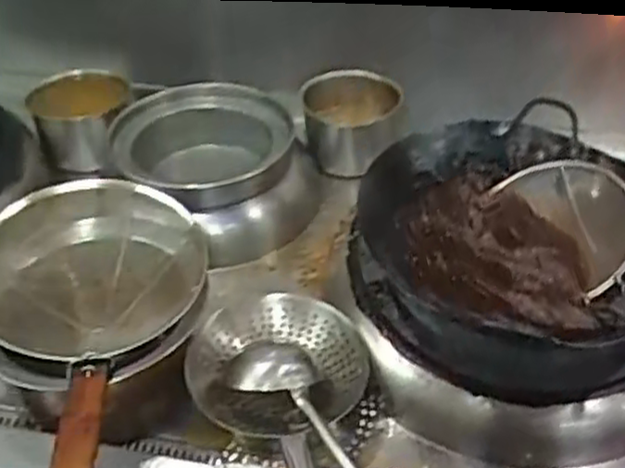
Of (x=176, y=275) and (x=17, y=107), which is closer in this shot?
(x=176, y=275)

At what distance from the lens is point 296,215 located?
4.223ft

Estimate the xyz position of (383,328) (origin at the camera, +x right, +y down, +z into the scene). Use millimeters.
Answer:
(93, 124, 968)

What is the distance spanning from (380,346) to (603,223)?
0.33 m

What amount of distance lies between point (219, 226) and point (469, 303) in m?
0.45

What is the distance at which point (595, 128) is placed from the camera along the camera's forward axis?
4.451 feet

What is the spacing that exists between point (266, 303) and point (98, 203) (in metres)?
0.27

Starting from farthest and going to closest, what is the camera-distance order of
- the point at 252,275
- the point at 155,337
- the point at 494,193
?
the point at 252,275, the point at 494,193, the point at 155,337

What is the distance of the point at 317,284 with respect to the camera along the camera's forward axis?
114.9 centimetres

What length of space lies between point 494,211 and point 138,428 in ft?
1.86

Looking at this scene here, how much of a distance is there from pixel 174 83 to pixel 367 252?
0.50m

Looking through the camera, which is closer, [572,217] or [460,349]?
[460,349]

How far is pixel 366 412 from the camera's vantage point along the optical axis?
0.99 meters

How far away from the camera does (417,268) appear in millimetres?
948

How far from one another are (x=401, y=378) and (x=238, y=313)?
242 millimetres

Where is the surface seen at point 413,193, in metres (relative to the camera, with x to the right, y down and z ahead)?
(0.144, -0.057, 1.056)

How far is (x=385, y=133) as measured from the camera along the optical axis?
1.28m

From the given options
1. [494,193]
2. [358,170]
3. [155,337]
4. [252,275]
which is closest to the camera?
[155,337]

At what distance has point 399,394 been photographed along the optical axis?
1011 millimetres

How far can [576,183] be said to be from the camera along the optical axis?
1.02 meters

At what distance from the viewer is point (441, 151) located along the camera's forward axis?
1064 mm

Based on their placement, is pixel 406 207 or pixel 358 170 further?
pixel 358 170

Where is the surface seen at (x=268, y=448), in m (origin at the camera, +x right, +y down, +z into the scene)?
(-0.056, 0.278, 0.965)
